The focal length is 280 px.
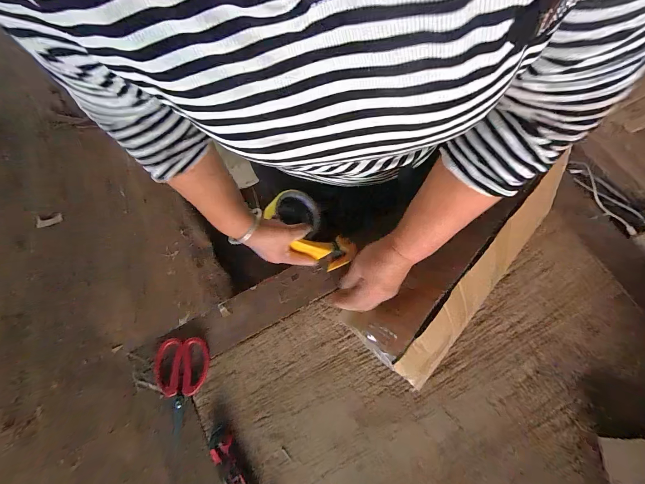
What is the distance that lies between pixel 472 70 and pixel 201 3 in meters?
0.152

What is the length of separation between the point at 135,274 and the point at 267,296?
3.056 feet

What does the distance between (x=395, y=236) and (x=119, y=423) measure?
1323mm

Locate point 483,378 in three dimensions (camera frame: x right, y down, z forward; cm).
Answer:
(29.4, 24.8, 51.7)

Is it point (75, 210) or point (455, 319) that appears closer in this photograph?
point (455, 319)

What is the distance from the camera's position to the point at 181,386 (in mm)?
517

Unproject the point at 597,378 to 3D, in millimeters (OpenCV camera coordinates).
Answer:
(492, 244, 508)

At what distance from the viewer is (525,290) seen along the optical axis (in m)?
0.558

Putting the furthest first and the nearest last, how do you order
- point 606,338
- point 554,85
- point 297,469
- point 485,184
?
point 606,338 > point 297,469 > point 485,184 > point 554,85

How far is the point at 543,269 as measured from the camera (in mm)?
566

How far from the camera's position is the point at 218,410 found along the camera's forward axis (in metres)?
0.507

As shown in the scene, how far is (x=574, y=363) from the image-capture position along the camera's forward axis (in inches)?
20.49

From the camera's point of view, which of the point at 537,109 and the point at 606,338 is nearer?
the point at 537,109

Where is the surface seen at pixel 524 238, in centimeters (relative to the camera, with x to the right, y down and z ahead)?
(41.4, -0.7, 58.1)

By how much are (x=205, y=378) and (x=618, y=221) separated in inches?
35.09

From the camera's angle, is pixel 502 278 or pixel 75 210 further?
pixel 75 210

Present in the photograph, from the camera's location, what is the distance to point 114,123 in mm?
310

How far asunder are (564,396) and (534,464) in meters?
0.127

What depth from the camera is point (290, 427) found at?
0.501 m

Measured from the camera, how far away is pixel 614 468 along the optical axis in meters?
0.455

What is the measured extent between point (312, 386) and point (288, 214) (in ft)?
1.054

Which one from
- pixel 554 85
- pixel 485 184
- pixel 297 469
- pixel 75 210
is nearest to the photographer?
pixel 554 85

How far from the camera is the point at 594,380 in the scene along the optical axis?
0.507m
